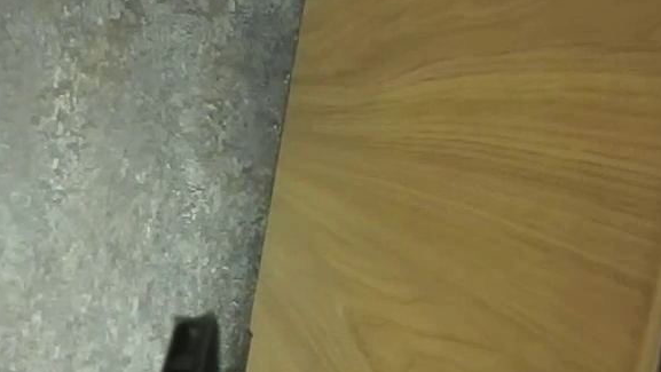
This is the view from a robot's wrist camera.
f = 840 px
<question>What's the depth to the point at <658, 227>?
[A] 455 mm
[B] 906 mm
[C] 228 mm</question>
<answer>[C]</answer>
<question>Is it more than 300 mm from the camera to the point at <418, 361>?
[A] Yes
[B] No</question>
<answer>[A]</answer>
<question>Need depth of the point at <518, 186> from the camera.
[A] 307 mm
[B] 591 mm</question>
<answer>[A]</answer>
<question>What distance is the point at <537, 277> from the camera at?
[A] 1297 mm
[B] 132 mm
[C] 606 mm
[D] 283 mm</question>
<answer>[D]</answer>
